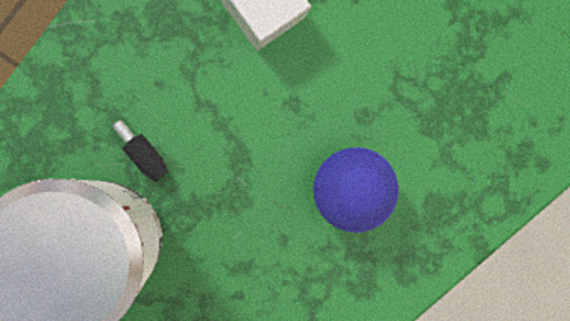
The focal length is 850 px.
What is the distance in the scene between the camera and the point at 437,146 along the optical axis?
41.8 centimetres

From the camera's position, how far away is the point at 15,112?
1.313 ft

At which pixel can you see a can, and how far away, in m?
(61, 259), 0.269 m

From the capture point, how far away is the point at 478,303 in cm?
103.2

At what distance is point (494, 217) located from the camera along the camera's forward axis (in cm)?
42.0

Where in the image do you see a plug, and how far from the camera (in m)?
(141, 152), 0.393 m

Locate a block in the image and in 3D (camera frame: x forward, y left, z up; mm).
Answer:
(266,2), at (384, 8, 71)

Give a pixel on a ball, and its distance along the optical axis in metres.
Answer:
[355,190], 0.374 metres

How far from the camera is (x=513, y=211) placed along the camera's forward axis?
0.42 metres
